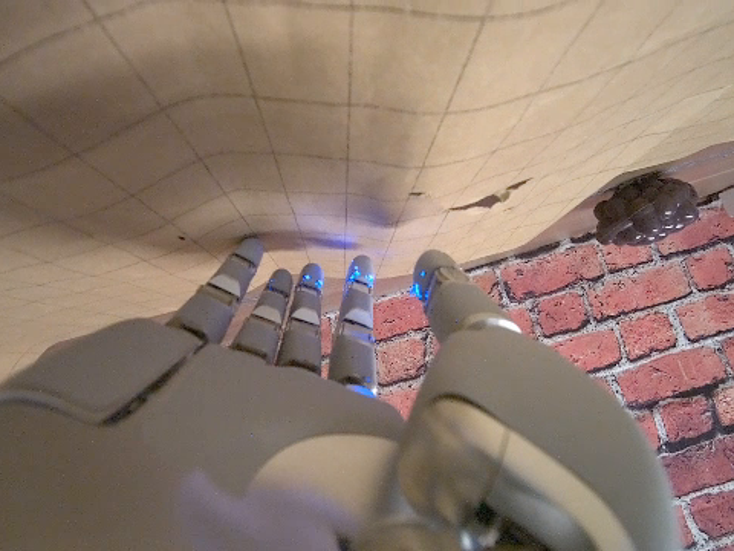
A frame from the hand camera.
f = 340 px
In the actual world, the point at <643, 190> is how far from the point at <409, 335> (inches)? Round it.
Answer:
Approximately 13 in
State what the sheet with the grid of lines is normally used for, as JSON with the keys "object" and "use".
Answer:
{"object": "gridded sheet", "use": "wrapping or covering things"}
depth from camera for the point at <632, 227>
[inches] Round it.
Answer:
Approximately 14 in
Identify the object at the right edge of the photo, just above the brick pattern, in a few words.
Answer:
A shiny dark brown, bumpy cluster
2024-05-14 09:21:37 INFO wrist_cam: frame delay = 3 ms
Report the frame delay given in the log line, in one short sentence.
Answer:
The frame delay is 3 ms.
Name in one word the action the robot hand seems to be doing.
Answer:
Reaching
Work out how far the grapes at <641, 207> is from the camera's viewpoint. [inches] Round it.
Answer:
Approximately 13 in
